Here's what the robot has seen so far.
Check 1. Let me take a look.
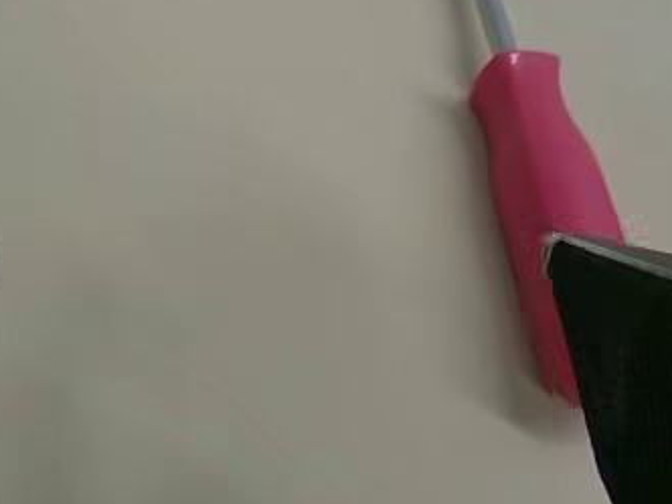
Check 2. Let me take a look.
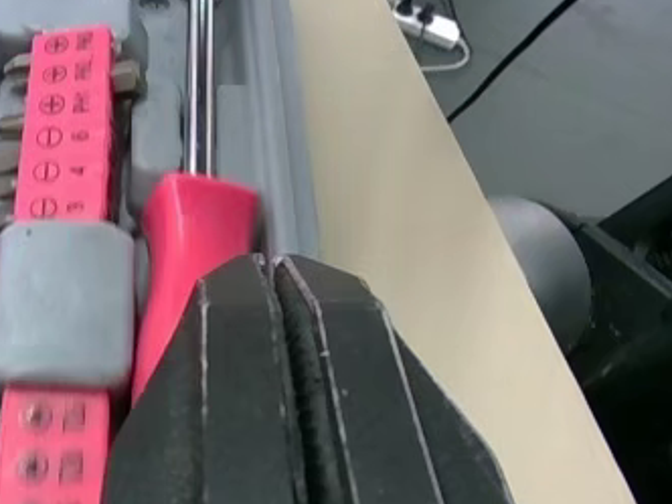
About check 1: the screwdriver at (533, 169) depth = 0.190 m
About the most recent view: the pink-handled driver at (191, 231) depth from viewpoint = 0.125 m
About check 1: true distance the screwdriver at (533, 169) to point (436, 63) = 0.043 m
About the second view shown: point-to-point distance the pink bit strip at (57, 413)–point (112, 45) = 0.076 m
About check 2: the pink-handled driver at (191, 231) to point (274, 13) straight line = 0.069 m
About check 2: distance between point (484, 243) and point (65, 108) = 0.104 m
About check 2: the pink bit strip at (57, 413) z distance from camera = 0.107 m
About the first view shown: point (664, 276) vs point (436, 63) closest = Point (664, 276)
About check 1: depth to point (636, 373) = 0.082 m
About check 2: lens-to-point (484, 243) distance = 0.196 m
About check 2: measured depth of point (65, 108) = 0.139 m
